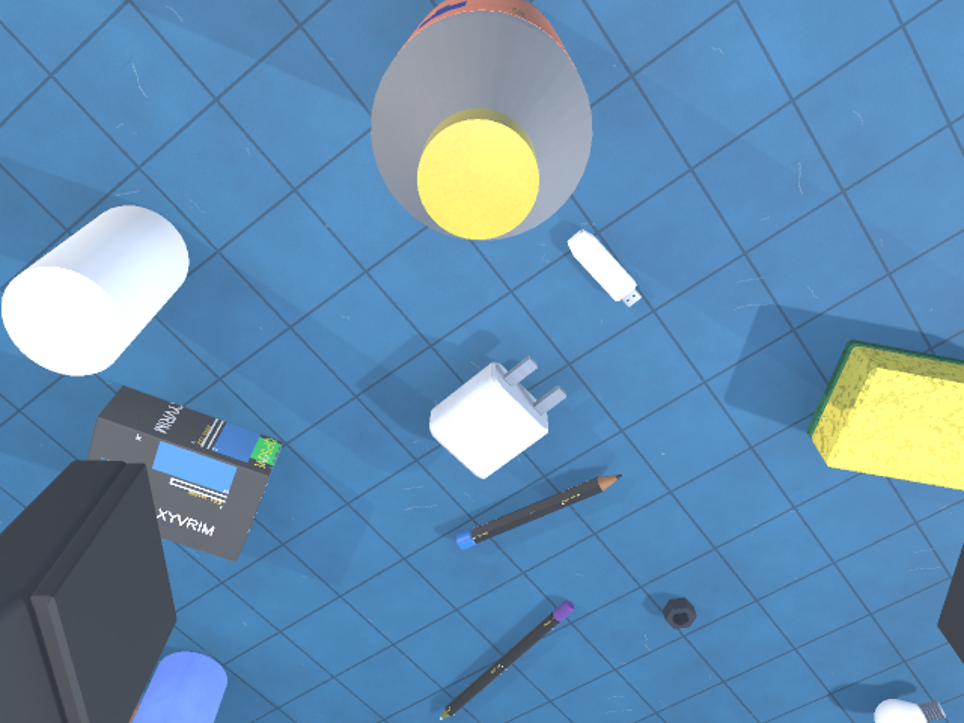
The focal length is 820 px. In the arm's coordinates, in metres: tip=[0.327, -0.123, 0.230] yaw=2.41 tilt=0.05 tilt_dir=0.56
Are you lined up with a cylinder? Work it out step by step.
Cylinder: at (95, 291)
Where the gripper would land: (525, 199)
Offset right in the picture ≈ -0.159 m
Offset up in the picture ≈ -0.055 m
Picture right, in the arm's axes = (cos(yaw), sin(yaw)) = (cos(2.41), sin(2.41)) = (-0.744, 0.668)
Picture up, in the arm's axes = (-sin(yaw), cos(yaw)) = (-0.668, -0.744)
Move = offset right × picture right + offset up × picture up = -0.159 × (-0.744, 0.668) + (-0.055) × (-0.668, -0.744) = (0.155, -0.065) m
Goal = tip + move = (0.327, -0.123) + (0.155, -0.065) = (0.482, -0.188) m
Length of the move = √(0.155² + (-0.065)²) = 0.168 m
Lined up (within 0.02 m)? 0.168 ≥ 0.02, so no
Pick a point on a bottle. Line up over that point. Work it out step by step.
Bottle: at (479, 142)
Where the gripper would land: (525, 199)
Offset right in the picture ≈ -0.012 m
Offset up in the picture ≈ 0.022 m
Picture right, in the arm's axes = (cos(yaw), sin(yaw)) = (cos(2.41), sin(2.41)) = (-0.744, 0.668)
Picture up, in the arm's axes = (-sin(yaw), cos(yaw)) = (-0.668, -0.744)
Move = offset right × picture right + offset up × picture up = -0.012 × (-0.744, 0.668) + 0.022 × (-0.668, -0.744) = (-0.006, -0.024) m
Goal = tip + move = (0.327, -0.123) + (-0.006, -0.024) = (0.321, -0.147) m
Length of the move = √((-0.006)² + (-0.024)²) = 0.025 m
Lined up to begin with (within 0.02 m)? 0.025 ≥ 0.02, so no
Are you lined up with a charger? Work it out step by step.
Charger: at (493, 417)
Where the gripper would land: (525, 199)
Offset right in the picture ≈ -0.008 m
Offset up in the picture ≈ -0.143 m
Picture right, in the arm's axes = (cos(yaw), sin(yaw)) = (cos(2.41), sin(2.41)) = (-0.744, 0.668)
Picture up, in the arm's axes = (-sin(yaw), cos(yaw)) = (-0.668, -0.744)
Move = offset right × picture right + offset up × picture up = -0.008 × (-0.744, 0.668) + (-0.143) × (-0.668, -0.744) = (0.101, 0.101) m
Goal = tip + move = (0.327, -0.123) + (0.101, 0.101) = (0.428, -0.022) m
Length of the move = √(0.101² + 0.101²) = 0.143 m
Lined up (within 0.02 m)? 0.143 ≥ 0.02, so no
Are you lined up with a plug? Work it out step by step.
Plug: at (603, 267)
Where the gripper would land: (525, 199)
Offset right in the picture ≈ 0.043 m
Offset up in the picture ≈ -0.072 m
Picture right, in the arm's axes = (cos(yaw), sin(yaw)) = (cos(2.41), sin(2.41)) = (-0.744, 0.668)
Picture up, in the arm's axes = (-sin(yaw), cos(yaw)) = (-0.668, -0.744)
Move = offset right × picture right + offset up × picture up = 0.043 × (-0.744, 0.668) + (-0.072) × (-0.668, -0.744) = (0.016, 0.082) m
Goal = tip + move = (0.327, -0.123) + (0.016, 0.082) = (0.343, -0.041) m
Length of the move = √(0.016² + 0.082²) = 0.084 m
Lined up (within 0.02 m)? 0.084 ≥ 0.02, so no
